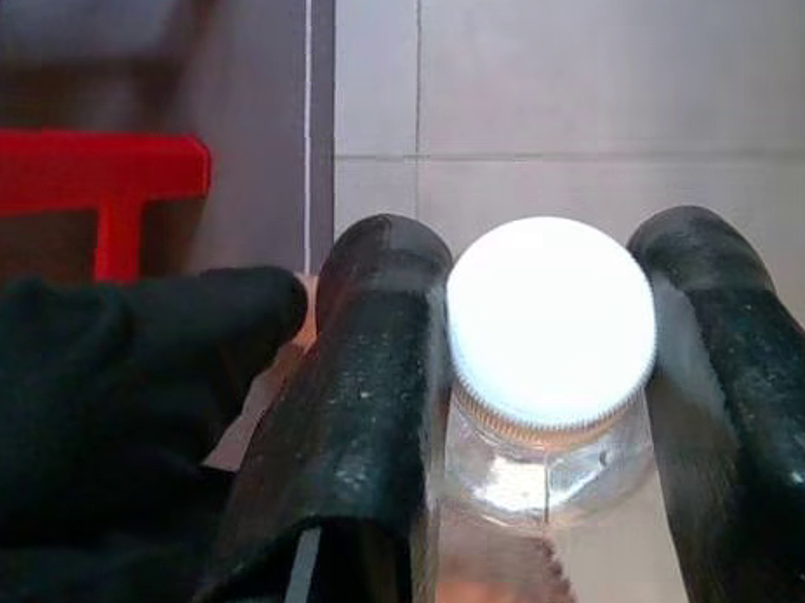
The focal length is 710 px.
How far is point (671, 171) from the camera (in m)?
0.674
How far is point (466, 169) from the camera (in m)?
0.709
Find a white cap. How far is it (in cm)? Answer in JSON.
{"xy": [550, 299], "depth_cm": 8.4}
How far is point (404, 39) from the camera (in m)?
0.722
